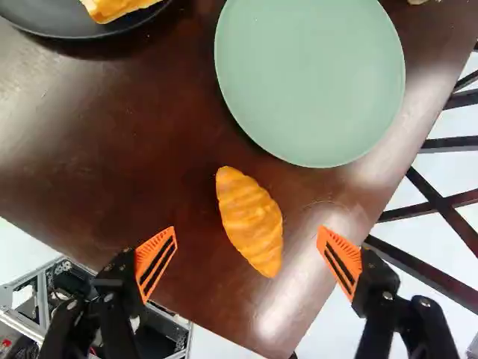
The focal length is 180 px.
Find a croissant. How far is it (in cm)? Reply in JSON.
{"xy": [251, 216], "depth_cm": 18.7}
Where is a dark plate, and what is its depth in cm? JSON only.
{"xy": [60, 19], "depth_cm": 17.7}
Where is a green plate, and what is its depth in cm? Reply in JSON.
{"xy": [311, 70], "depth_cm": 22.8}
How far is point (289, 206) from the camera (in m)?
0.239
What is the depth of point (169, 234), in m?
0.168
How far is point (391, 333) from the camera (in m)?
0.084
